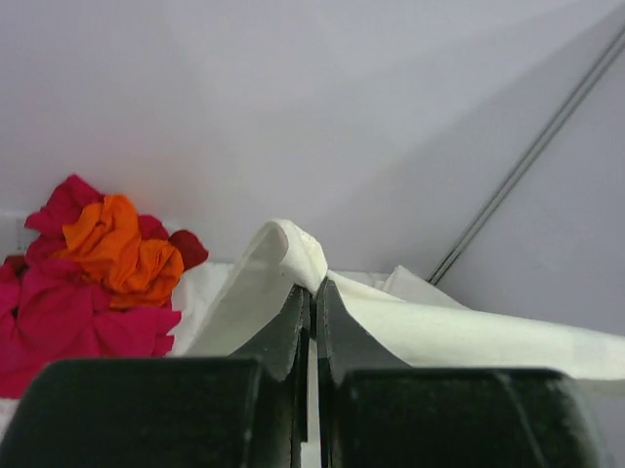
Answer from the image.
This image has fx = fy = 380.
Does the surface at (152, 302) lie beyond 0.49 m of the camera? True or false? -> True
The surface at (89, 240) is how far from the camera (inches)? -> Estimated at 26.8 in.
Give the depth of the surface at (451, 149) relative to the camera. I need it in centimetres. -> Maybe 92.7 cm.
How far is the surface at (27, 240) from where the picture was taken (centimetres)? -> 71.4 cm.
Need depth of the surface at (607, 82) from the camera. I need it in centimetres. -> Depth: 86.0 cm.
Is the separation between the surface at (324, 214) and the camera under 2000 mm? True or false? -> True
